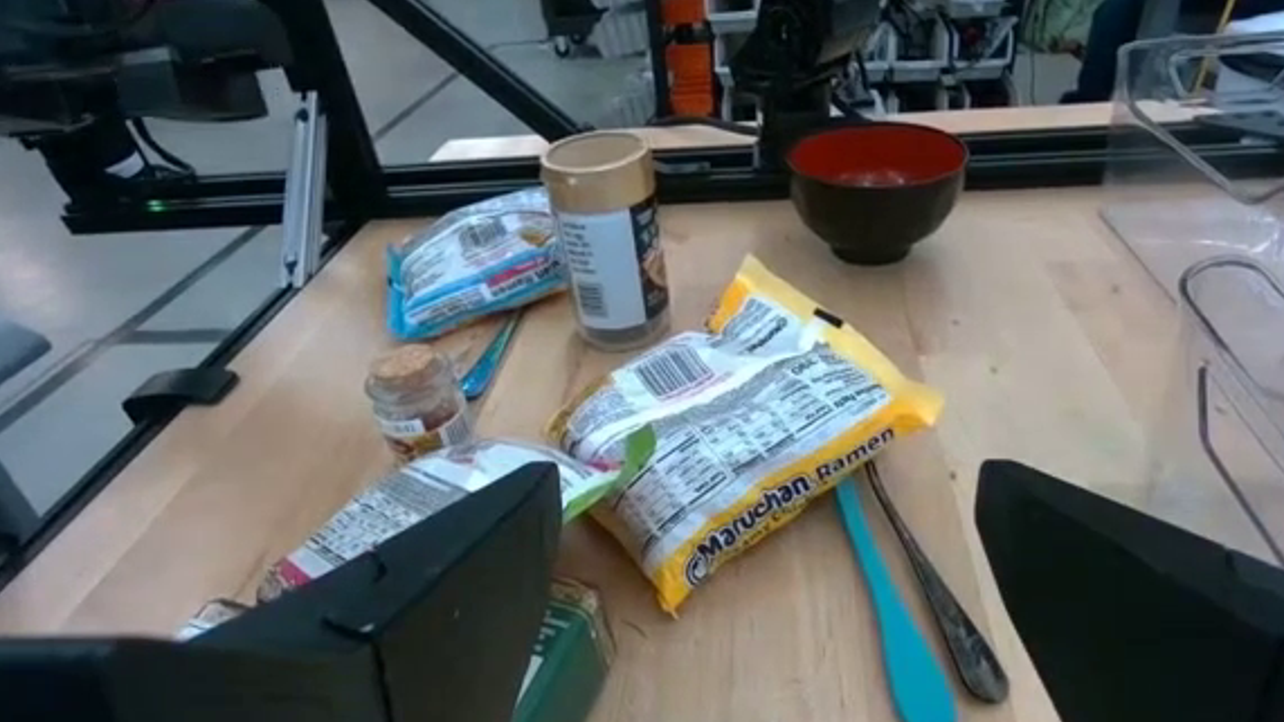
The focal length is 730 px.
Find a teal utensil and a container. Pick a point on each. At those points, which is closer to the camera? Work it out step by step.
Teal utensil: at (920, 687), depth ≈ 24.3 cm
Container: at (599, 160), depth ≈ 37.7 cm
Compare the depths: 24.3 < 37.7
Closer: teal utensil
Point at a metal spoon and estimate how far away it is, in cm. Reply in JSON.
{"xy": [979, 671], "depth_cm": 24.7}
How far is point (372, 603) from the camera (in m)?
0.06
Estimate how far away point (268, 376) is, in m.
0.44
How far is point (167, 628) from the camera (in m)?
0.30
